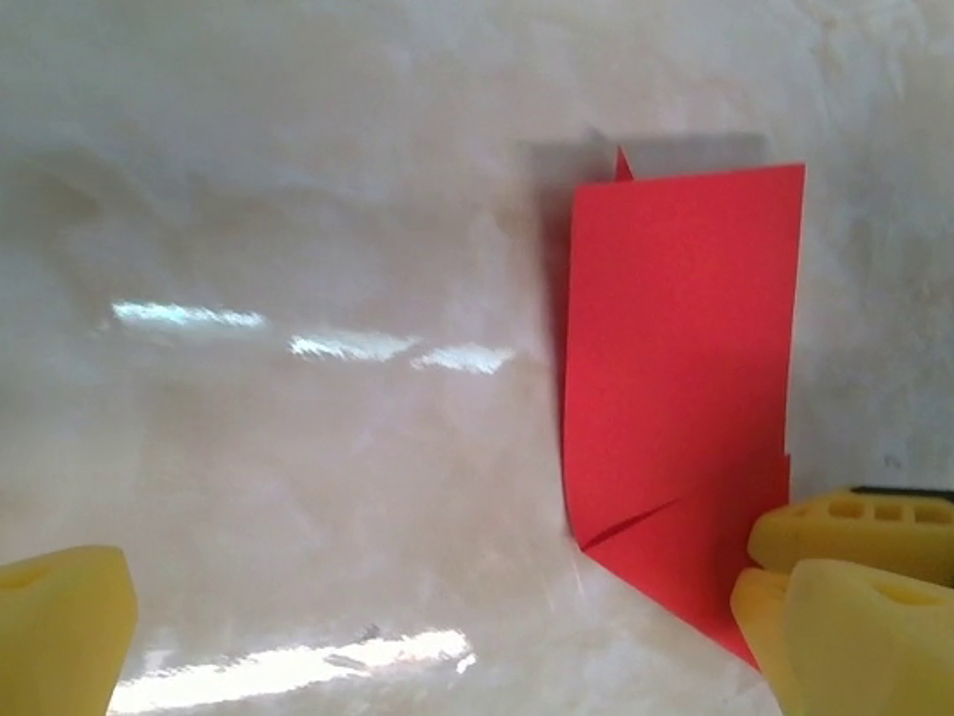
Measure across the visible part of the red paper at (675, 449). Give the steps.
Physical size ≈ 12.6 cm
Edge pixels: (667, 606), (689, 177)
Size in the image = √((689 − 667)² + (606 − 177)²) = 430 px
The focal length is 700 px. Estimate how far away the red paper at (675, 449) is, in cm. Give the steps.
Depth = focal length × physical size ÷ size in the image = 700 × 12.6 ÷ 430 = 20.5 cm
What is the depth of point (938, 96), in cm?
27.8
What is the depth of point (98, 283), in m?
0.12
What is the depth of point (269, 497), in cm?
14.4
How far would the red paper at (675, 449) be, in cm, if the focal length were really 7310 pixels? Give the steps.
Depth = focal length × physical size ÷ size in the image = 7310 × 12.6 ÷ 430 = 214.2 cm
